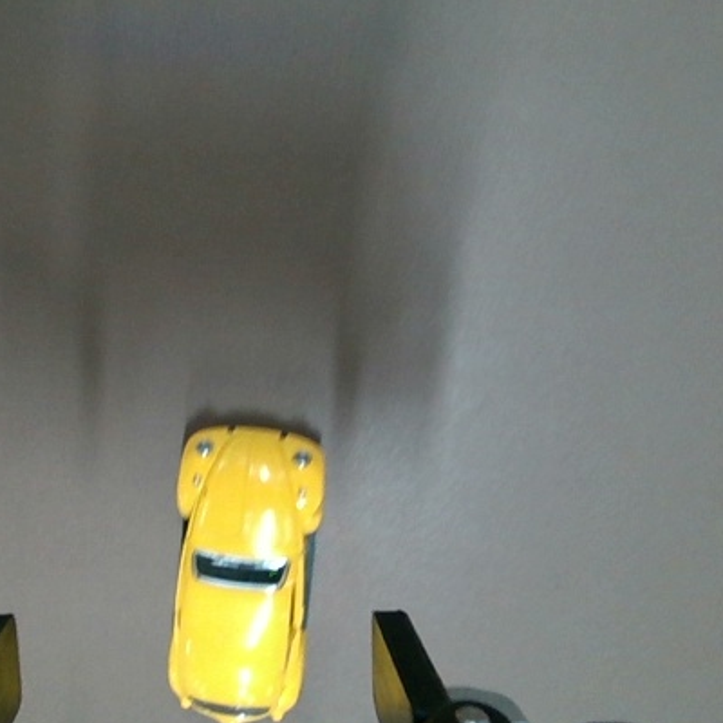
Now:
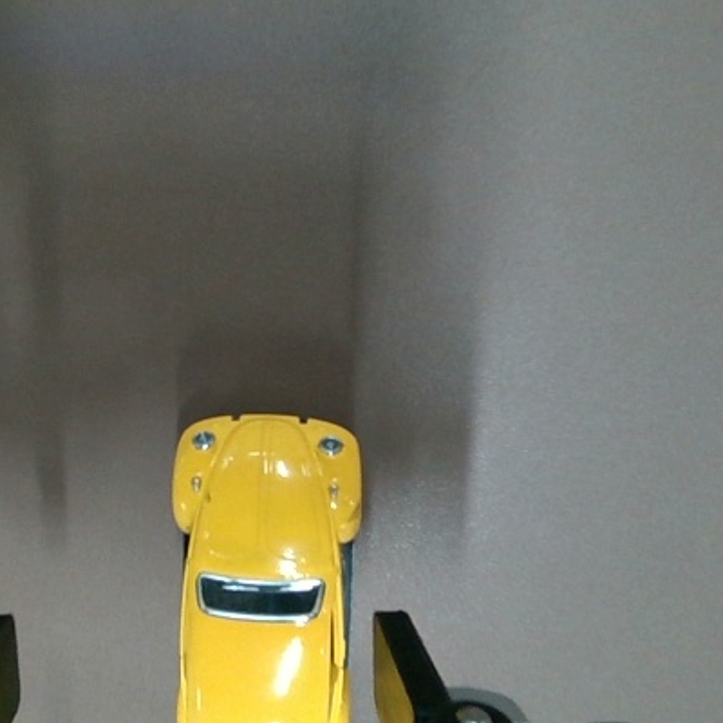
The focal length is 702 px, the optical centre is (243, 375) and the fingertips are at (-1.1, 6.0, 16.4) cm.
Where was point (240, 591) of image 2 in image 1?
[224, 566]
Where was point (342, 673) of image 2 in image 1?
[300, 632]
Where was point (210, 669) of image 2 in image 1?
[198, 623]
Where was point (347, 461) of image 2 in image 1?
[314, 471]
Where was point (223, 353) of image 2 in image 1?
[225, 373]
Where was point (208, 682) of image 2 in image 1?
[196, 633]
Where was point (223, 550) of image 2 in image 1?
[213, 534]
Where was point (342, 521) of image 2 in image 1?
[307, 517]
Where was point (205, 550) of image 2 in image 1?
[199, 532]
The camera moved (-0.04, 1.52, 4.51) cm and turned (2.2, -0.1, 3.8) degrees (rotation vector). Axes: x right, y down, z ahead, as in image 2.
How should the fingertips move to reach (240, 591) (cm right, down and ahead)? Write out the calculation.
Match in image 1: (224, 566)
Lens distortion: small
Without the rotation = (224, 566) rotated by (-2.2, 0.1, -3.8) degrees = (239, 596)
Disparity in y = 596 - 591 = 5 px, too small to triangulate
Depth ≈ 15.3 cm
Right of the camera = (x - centre x) · depth / focal length = (240 - 243) · 15.3 / 702 = -0.1 cm
Down from the camera = (y - centre y) · depth / focal length = (591 - 375) · 15.3 / 702 = 4.7 cm
Offset = (right, down, depth) - fingertips = (-0.1, 4.7, 15.3) - (-1.1, 6.0, 16.4) = (1.0, -1.3, -1.1) cm
Is that point where the fingertips would close? maybe
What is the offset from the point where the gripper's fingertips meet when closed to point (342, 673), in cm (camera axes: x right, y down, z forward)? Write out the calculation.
Match in image 1: (300, 632)
Lens distortion: small
Without the rotation = (300, 632) rotated by (-2.2, 0.1, -3.8) degrees = (320, 659)
Disparity in x = 320 - 342 = -22 px
Pixels from centre = 320 - 243 = 77 px
Depth = (focal length · move right - pixels from centre · move ahead) / disparity = (702 · (-0.04) - 77 · 4.51) / (-22) = (-28.08 - 347.27) / (-22) = -375.35 / (-22) = 17.1 cm
Right of the camera = (x - centre x) · depth / focal length = (342 - 243) · 17.1 / 702 = 2.4 cm
Down from the camera = (y - centre y) · depth / focal length = (673 - 375) · 17.1 / 702 = 7.3 cm
Offset = (right, down, depth) - fingertips = (2.4, 7.3, 17.1) - (-1.1, 6.0, 16.4) = (3.5, 1.3, 0.7) cm
Is that point where the fingertips would close? maybe
